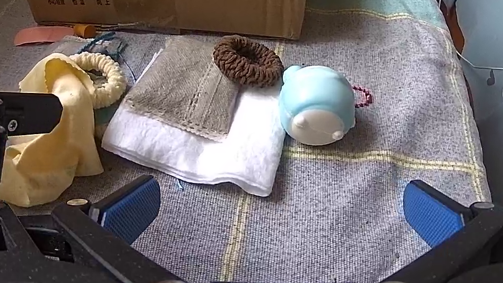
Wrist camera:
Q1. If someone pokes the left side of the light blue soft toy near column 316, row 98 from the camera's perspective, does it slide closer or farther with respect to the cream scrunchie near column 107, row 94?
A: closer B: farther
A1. B: farther

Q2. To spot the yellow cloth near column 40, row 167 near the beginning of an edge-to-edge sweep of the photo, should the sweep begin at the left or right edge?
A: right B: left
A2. B: left

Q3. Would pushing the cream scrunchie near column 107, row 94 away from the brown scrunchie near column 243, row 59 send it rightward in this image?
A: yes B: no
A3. B: no

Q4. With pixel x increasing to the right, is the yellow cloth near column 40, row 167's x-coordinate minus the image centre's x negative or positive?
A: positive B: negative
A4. B: negative

